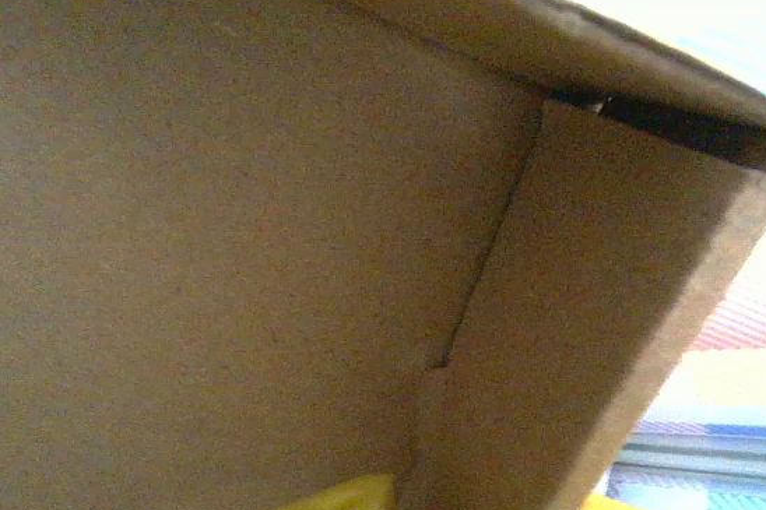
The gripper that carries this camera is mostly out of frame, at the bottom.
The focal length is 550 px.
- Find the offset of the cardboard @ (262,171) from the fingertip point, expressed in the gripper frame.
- You'd move 3.1 cm to the left, 5.1 cm up and 2.1 cm forward.
